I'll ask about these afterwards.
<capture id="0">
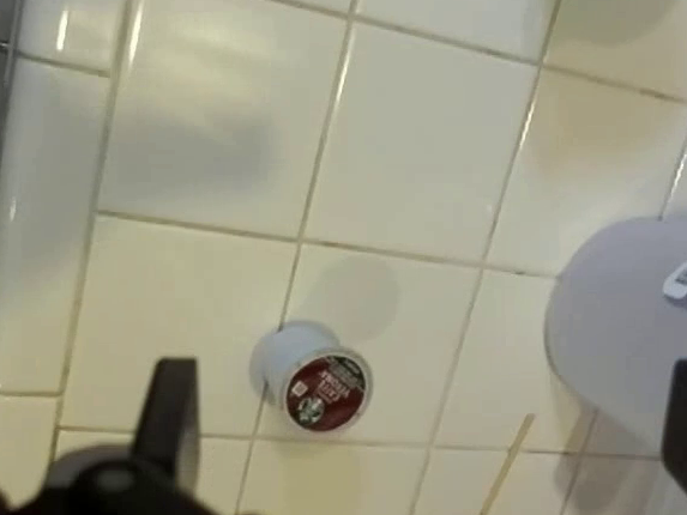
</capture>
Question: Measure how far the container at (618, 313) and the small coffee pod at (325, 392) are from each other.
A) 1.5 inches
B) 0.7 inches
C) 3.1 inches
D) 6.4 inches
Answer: D

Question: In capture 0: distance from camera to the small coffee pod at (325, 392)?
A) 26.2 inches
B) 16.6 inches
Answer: B

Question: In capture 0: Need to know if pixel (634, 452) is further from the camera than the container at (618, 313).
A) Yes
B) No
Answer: A

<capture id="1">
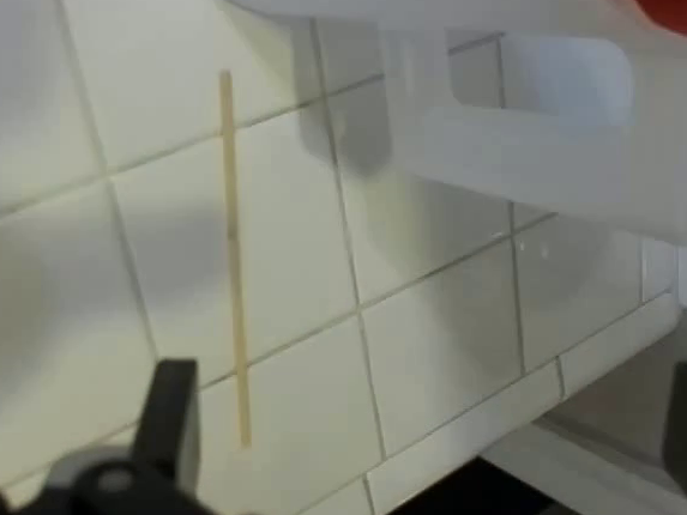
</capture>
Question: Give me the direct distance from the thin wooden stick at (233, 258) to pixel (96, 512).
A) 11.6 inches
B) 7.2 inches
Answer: A

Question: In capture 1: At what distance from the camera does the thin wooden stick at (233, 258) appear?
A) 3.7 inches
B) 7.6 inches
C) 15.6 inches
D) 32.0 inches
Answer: C

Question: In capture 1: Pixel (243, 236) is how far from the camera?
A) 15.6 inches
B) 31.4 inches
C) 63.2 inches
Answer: A

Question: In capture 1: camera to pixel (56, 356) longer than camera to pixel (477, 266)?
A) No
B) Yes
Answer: A

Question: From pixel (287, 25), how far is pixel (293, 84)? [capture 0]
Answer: 1.1 inches

